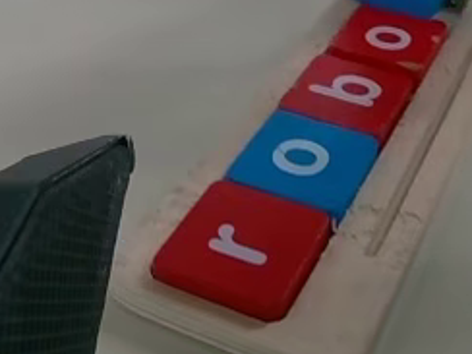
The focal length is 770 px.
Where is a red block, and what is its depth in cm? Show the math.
Pixel: (246, 246)
Edges: (180, 223), (308, 272)
Span in pixels = √((308 - 180)² + (272 - 223)²) = 137 px
Actual span ≈ 3.5 cm
Depth = focal length × actual span / span in pixels = 770 × 3.5 / 137 = 19.7 cm
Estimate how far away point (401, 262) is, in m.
0.192
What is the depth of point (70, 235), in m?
0.079
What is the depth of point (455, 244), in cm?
20.7
